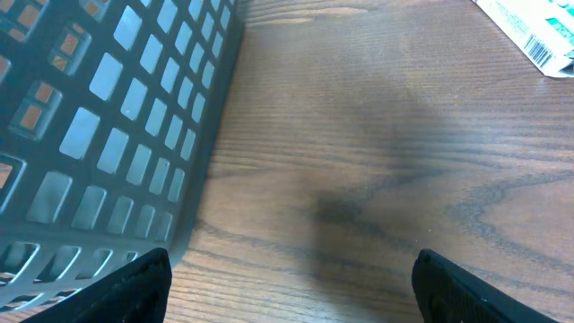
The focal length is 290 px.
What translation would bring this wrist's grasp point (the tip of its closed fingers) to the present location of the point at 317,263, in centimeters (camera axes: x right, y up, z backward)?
(2.2, -4.3, -12.7)

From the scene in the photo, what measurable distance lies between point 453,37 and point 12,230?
33.0 cm

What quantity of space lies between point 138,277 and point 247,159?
7.83 inches

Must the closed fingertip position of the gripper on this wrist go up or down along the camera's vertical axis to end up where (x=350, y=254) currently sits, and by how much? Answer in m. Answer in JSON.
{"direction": "down", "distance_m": 0.035}

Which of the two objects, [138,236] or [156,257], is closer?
[156,257]

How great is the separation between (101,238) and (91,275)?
0.023 metres

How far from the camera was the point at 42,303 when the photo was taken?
0.146 m

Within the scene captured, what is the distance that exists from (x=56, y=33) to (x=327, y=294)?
0.720 ft

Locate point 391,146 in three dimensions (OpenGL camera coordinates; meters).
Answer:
(0.084, 0.013, -0.240)

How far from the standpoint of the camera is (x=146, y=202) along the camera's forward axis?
0.190m

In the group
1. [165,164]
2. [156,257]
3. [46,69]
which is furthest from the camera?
[165,164]

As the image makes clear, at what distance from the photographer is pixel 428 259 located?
0.085 m

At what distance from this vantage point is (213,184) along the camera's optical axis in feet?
0.899

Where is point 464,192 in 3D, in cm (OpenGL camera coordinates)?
(12.8, -2.2, -21.2)

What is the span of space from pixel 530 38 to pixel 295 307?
0.276 metres

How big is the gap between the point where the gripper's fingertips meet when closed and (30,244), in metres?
0.119

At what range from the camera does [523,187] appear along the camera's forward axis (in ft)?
0.663

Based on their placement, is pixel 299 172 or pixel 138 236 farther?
pixel 299 172

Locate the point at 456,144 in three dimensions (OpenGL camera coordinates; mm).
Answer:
(130, 14, -226)

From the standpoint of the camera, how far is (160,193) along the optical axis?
20.3cm

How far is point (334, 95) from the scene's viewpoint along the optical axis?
273 millimetres

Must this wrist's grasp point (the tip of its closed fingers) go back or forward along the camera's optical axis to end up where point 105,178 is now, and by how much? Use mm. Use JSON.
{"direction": "forward", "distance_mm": 63}

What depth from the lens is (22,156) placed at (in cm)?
11.9

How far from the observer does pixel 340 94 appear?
10.70 inches

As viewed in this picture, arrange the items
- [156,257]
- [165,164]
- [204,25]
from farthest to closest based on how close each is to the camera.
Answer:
[204,25]
[165,164]
[156,257]

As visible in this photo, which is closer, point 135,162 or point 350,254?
point 135,162

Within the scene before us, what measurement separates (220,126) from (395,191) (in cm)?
17.9
